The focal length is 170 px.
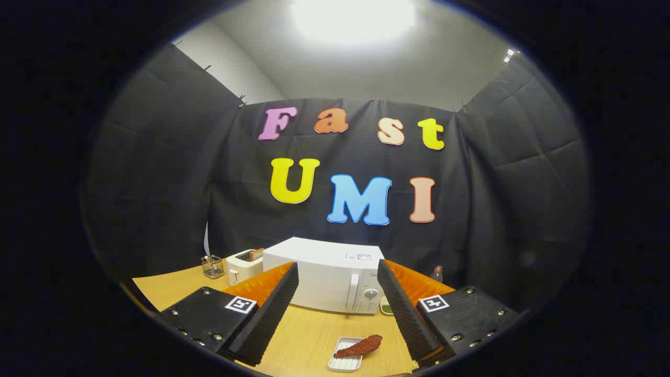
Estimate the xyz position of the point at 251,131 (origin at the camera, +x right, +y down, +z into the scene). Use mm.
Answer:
(-658, -542, 1073)

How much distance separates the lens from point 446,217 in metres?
0.852

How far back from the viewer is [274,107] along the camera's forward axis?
1.115m

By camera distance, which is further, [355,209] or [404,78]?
[404,78]

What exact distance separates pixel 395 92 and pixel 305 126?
1828 mm

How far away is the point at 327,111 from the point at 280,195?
2.426ft

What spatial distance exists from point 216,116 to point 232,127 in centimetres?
18.6

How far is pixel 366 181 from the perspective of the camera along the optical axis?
94.6cm

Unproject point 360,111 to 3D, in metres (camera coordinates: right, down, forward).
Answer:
(0.145, -0.676, 1.066)

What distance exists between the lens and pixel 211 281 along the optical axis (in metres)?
0.505

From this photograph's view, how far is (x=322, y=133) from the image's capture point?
1.040 metres

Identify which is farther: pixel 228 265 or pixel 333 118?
pixel 333 118

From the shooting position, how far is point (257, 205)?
0.963m

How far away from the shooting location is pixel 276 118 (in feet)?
3.574

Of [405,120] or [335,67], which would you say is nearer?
[405,120]

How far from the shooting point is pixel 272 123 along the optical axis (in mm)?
1080

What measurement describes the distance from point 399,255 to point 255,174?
1027 mm

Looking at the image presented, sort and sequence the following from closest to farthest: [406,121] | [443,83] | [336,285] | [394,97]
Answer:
[336,285] < [406,121] < [443,83] < [394,97]

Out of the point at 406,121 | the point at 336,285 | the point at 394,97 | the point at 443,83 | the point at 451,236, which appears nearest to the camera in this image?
the point at 336,285

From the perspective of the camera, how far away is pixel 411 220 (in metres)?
0.880

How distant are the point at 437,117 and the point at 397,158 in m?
0.584

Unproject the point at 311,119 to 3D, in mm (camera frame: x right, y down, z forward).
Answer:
(-202, -604, 1077)

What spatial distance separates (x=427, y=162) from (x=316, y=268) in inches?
35.92
